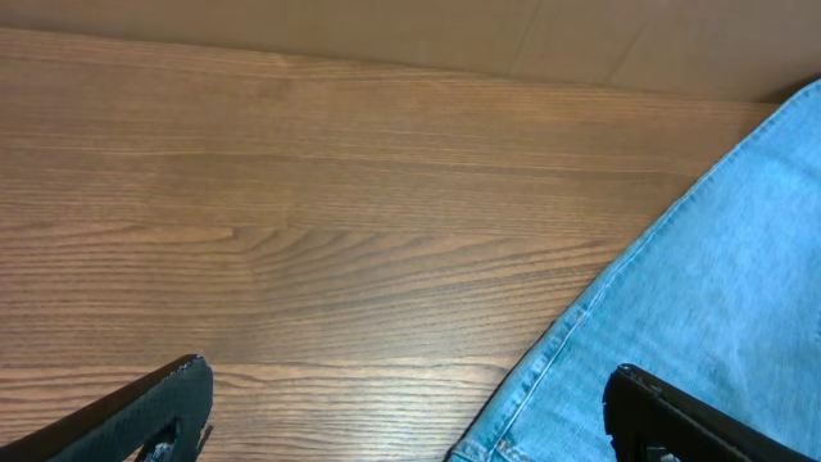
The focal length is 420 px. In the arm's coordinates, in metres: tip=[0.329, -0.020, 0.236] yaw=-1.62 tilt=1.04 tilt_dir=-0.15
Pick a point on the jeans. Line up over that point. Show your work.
Jeans: pixel (699, 308)
Spot straight below the gripper: (351, 459)
Error right in the picture ≈ 0.334 m
Error up in the picture ≈ 0.136 m
Picture right, in the arm's axes = (cos(yaw), sin(yaw)) = (cos(-1.62), sin(-1.62)) = (-0.049, -0.999)
Picture up, in the arm's axes = (-sin(yaw), cos(yaw)) = (0.999, -0.049)
Move = error right * picture right + error up * picture up = 0.334 * (-0.049, -0.999) + 0.136 * (0.999, -0.049) = (0.119, -0.340) m
Goal = tip + move = (0.329, -0.020) + (0.119, -0.340) = (0.448, -0.360) m
Length of the move = sqrt(0.119^2 + (-0.340)^2) = 0.360 m
Lined up already (within 0.02 m)? 0.360 >= 0.02, so no
